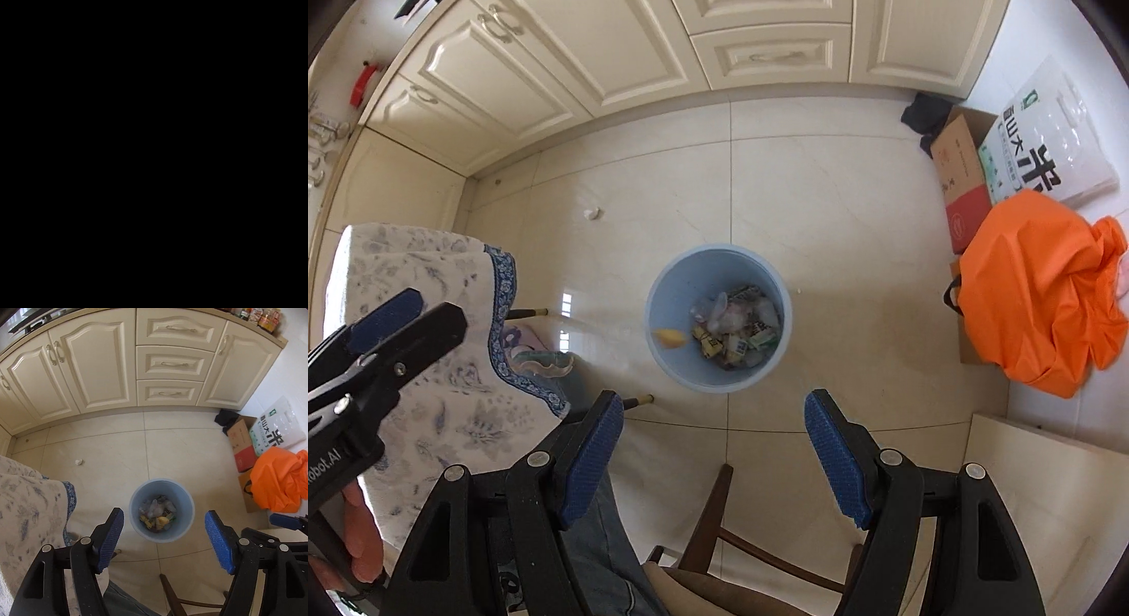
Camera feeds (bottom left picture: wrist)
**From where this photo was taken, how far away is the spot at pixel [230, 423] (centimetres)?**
96.7cm

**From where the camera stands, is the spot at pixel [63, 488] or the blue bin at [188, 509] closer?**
The spot at pixel [63, 488]

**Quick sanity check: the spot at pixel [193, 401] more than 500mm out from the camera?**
Yes

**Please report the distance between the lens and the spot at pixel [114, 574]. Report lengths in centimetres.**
60.0cm

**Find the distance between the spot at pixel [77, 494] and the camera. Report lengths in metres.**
0.769m

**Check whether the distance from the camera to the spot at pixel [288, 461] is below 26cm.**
No

